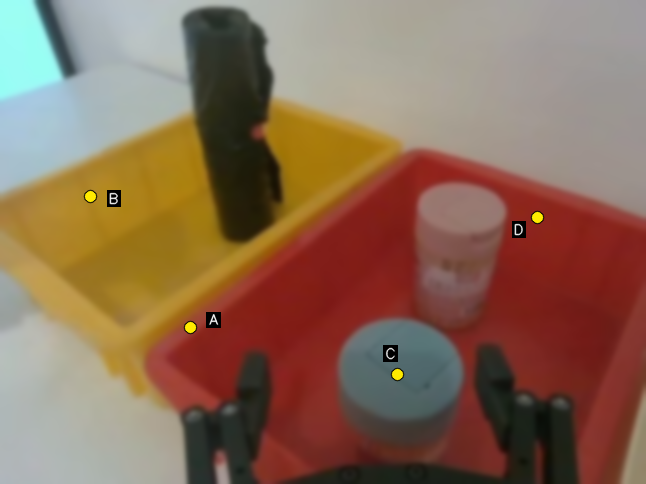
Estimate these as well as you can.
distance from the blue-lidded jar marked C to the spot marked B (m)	0.282
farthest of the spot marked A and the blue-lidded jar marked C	spot marked A
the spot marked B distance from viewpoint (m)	0.369
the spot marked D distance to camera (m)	0.308
